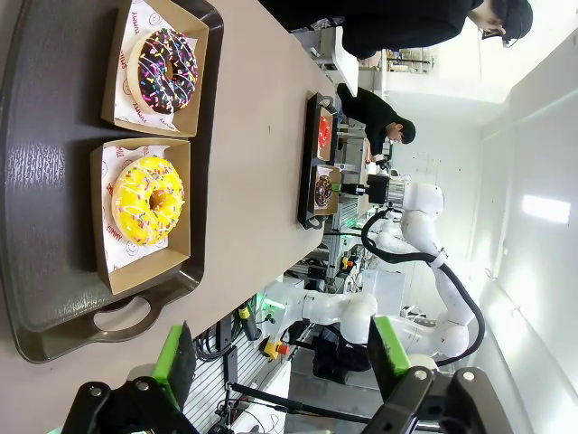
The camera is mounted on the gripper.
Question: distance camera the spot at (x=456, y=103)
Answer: 4015 millimetres

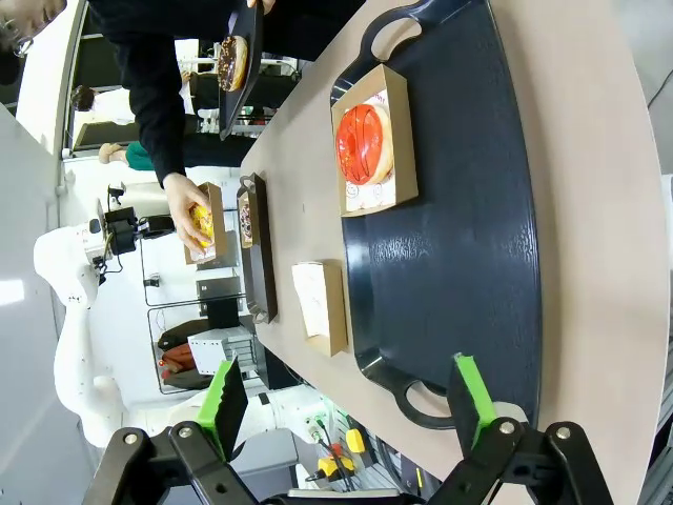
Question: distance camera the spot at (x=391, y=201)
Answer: 400 millimetres

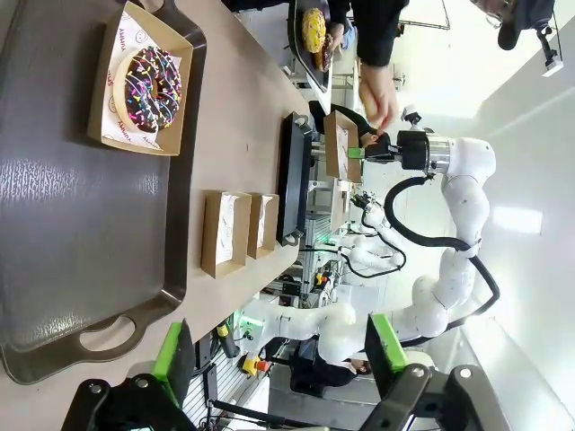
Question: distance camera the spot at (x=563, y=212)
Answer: 2045 millimetres

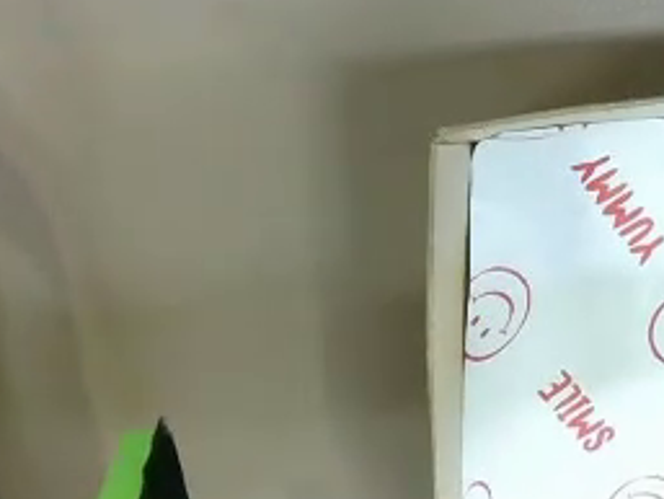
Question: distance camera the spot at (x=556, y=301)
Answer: 172 millimetres

